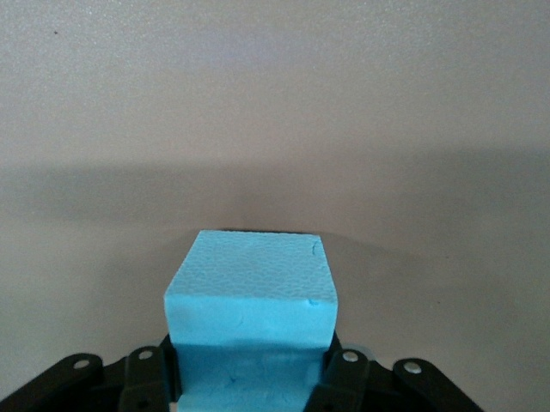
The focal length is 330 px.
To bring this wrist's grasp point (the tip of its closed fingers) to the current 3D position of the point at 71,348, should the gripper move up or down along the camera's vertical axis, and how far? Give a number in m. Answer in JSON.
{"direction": "down", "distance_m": 0.022}

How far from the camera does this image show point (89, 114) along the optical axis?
0.509 feet

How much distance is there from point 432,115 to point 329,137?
0.047 metres

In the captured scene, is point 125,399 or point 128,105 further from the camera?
point 128,105

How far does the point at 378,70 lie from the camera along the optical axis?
0.473 feet

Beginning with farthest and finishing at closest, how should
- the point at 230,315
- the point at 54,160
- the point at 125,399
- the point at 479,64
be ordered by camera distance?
the point at 54,160 → the point at 479,64 → the point at 230,315 → the point at 125,399

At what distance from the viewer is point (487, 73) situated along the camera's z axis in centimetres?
14.3

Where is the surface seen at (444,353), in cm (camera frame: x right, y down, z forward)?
(9.6, 8.3, 19.1)

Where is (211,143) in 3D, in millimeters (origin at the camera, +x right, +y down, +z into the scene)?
(-31, -31, 156)

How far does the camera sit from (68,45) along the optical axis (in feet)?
0.479

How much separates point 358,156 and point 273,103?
0.046 m

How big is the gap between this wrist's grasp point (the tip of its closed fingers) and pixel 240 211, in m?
0.062

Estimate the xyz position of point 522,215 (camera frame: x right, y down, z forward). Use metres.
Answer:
(0.120, 0.003, 0.163)

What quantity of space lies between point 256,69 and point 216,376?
0.126 m

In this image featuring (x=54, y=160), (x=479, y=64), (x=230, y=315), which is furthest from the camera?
(x=54, y=160)

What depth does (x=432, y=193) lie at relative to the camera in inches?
6.34

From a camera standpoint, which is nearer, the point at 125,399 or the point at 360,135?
the point at 125,399

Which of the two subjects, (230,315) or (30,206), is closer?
(230,315)

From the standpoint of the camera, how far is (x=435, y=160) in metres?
0.156

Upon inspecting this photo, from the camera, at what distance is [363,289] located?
0.179 m

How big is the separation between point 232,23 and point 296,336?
0.418 ft

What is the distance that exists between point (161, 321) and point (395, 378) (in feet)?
0.443

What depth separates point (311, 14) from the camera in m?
0.138

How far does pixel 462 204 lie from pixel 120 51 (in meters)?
0.174

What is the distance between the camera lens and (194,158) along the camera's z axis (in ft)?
0.520

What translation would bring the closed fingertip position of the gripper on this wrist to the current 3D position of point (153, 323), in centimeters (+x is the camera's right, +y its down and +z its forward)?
(-6.1, 0.3, 2.7)

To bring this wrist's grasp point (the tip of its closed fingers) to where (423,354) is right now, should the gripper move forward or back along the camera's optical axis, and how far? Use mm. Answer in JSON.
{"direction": "forward", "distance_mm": 27}
